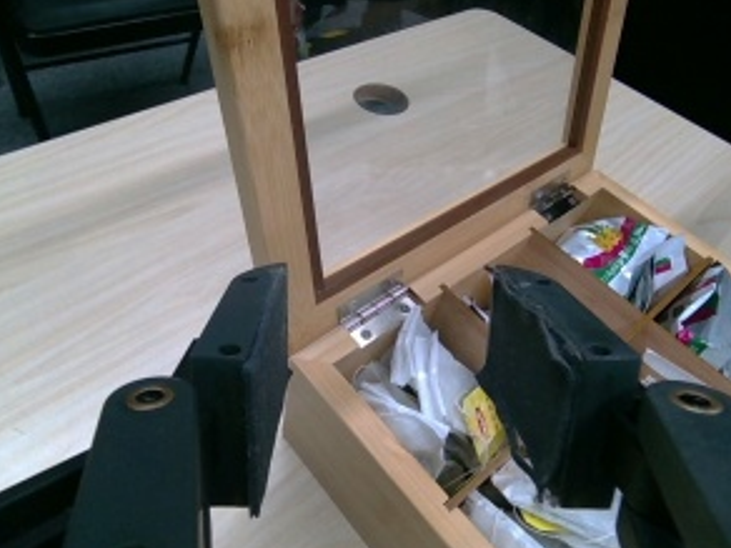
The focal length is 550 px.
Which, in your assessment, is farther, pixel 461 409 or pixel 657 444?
pixel 461 409

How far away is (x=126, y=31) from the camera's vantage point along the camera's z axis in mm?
952

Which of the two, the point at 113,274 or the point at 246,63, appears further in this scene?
the point at 113,274

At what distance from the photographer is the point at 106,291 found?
309mm

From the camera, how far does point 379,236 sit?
0.24m

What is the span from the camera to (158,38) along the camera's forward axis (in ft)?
3.25

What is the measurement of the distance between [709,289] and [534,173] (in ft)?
0.34

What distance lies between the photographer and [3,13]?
893 millimetres

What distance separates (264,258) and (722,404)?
14.9 centimetres

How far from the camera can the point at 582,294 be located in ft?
0.91

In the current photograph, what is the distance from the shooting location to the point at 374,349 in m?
0.23

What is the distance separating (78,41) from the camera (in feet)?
3.02

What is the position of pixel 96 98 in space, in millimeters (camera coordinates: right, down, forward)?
(-706, -459, 1400)

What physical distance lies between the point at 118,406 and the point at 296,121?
125mm

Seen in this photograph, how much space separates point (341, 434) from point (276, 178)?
10.1cm

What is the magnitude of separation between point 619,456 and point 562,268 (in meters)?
0.22

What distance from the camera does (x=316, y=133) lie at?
195 mm

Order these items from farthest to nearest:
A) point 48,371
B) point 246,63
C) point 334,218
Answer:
point 48,371 > point 334,218 > point 246,63

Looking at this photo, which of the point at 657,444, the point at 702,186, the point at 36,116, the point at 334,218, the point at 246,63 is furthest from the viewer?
the point at 36,116

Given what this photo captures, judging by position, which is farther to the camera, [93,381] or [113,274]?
[113,274]

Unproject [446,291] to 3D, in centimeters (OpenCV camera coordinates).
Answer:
(3.7, 0.8, 25.0)

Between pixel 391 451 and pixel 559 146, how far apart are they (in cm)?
20.3

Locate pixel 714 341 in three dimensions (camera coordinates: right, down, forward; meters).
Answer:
(0.165, 0.032, 0.260)
